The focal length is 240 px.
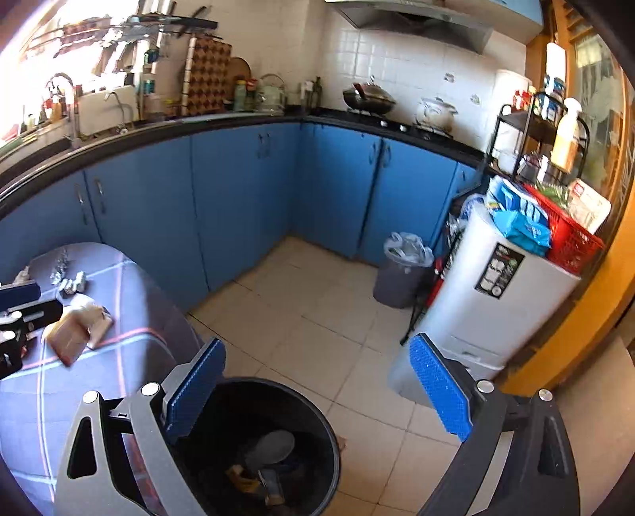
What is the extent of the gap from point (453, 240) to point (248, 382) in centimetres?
71.1

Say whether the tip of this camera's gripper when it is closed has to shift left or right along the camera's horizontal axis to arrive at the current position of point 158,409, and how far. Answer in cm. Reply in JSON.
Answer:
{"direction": "left", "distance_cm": 5.4}

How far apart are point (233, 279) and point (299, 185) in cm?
65.9

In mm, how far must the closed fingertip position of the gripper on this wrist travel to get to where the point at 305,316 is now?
989

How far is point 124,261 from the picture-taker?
33.0 cm

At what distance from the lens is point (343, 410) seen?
76.4 centimetres

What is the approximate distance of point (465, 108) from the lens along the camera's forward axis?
110.0 centimetres

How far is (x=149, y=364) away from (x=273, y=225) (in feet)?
3.886

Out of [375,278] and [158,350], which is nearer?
[158,350]

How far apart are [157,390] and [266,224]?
1265 millimetres

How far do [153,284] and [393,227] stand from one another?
116.1 centimetres

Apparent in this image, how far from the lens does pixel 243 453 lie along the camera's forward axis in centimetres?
37.5

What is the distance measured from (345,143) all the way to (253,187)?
509 millimetres

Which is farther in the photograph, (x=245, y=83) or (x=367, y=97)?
(x=245, y=83)

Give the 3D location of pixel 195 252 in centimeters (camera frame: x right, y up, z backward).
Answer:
(-48.8, 7.1, -88.9)

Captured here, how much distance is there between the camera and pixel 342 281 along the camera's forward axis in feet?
4.359

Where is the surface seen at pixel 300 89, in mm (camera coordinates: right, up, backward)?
(-111, 1213, -1314)

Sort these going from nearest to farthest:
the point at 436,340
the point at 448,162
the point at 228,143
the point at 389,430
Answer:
the point at 436,340 → the point at 389,430 → the point at 228,143 → the point at 448,162

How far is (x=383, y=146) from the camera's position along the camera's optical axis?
104.4 cm

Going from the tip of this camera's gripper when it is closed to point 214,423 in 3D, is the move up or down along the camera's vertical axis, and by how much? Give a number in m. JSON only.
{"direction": "down", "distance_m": 0.233}

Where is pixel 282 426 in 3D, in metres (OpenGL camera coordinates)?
(-0.066, -0.298, -0.391)

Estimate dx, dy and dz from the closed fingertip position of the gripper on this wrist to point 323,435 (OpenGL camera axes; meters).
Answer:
(0.007, -0.173, -0.129)

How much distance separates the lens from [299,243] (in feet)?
5.129

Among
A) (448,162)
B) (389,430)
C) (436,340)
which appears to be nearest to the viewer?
(436,340)

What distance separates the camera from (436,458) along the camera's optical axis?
0.601 metres

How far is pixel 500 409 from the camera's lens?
0.165 ft
